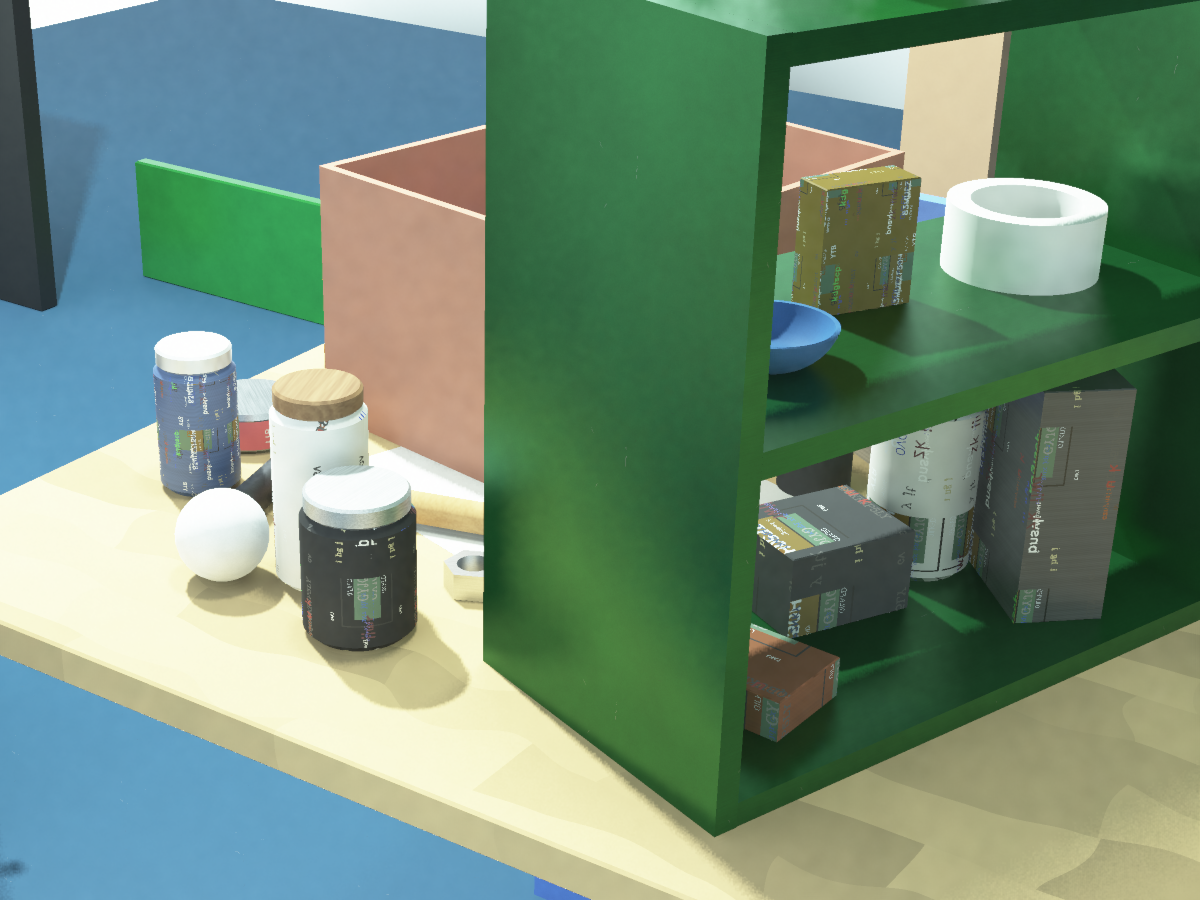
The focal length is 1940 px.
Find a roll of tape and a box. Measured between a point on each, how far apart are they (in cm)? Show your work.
Roll of tape: pixel (1021, 242), depth ≈ 127.0 cm
Box: pixel (829, 561), depth ≈ 130.4 cm
Offset across the image ≈ 24.3 cm
Depth offset = 130.4 - 127.0 = 3.4 cm
Total distance = √(offset across the image² + depth offset²) = √(24.3² + 3.4²) = 24.5 cm
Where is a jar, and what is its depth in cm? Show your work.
Pixel: (196, 413)
Edges: (156, 416), (237, 410)
Size in the image = √((237 - 156)² + (416 - 410)²) = 81 px
Real size ≈ 6.2 cm
Depth = focal length · real size / size in the image = 1940 · 6.2 / 81 = 148.5 cm
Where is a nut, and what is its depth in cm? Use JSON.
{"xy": [464, 575], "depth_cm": 137.4}
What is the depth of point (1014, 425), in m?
1.325
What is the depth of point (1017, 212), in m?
1.355
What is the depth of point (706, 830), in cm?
114.1
